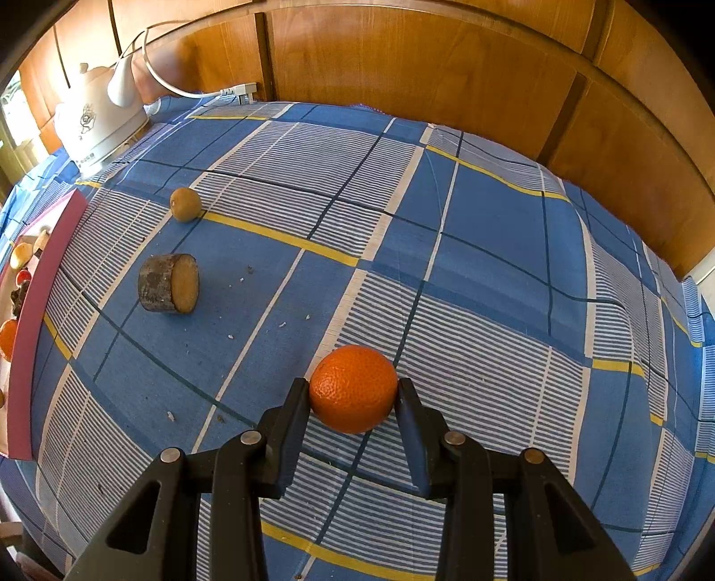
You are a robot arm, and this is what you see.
The distance between the lens and pixel 233,329 is 14.5 cm.
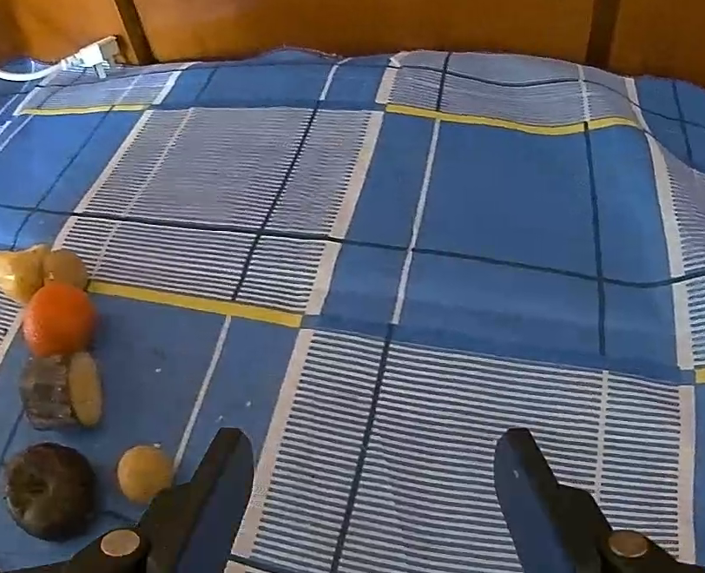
The distance between the lens and pixel 223,56 is 41.9 cm.
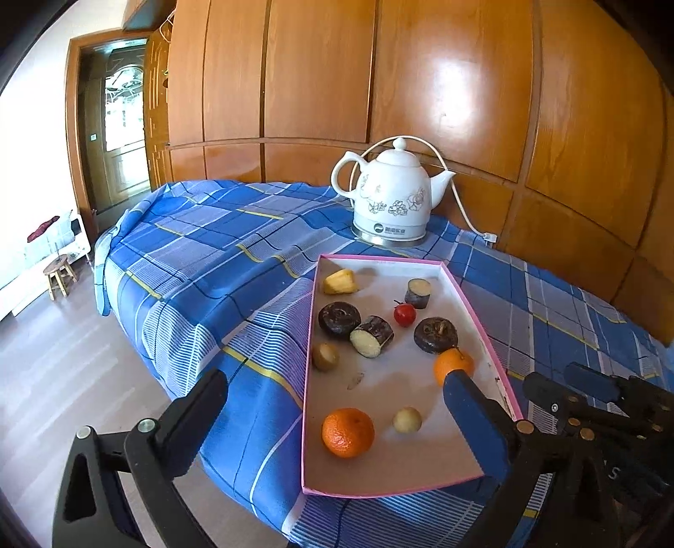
The distance between the lens and pixel 408,424 is 17.9 cm.
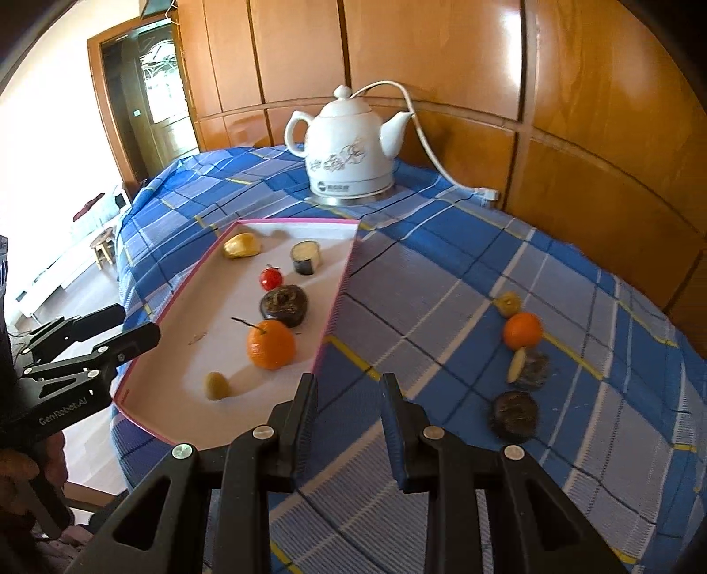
The distance between the lens and pixel 579,348 is 21.7 cm.
